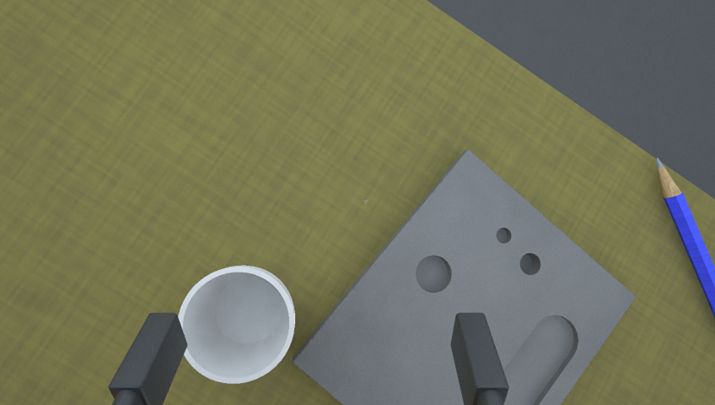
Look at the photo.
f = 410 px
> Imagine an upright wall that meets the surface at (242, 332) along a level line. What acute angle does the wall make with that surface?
90°.
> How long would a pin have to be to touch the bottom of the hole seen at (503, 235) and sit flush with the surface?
0.005 meters.
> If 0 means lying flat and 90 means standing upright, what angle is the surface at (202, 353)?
87°.
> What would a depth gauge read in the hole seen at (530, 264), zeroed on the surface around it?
0.008 meters.
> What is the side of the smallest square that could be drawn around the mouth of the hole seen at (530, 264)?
0.011 meters.
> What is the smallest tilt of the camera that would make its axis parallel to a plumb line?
8°.
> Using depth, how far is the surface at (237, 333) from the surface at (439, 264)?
0.105 meters.
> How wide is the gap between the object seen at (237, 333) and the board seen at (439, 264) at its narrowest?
0.011 meters.
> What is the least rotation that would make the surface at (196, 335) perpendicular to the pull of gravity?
85°.
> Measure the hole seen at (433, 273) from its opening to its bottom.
0.007 meters.
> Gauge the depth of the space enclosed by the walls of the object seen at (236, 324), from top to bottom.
0.033 meters.
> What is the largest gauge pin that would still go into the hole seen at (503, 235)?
0.008 meters.
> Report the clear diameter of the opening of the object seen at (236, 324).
0.042 meters.
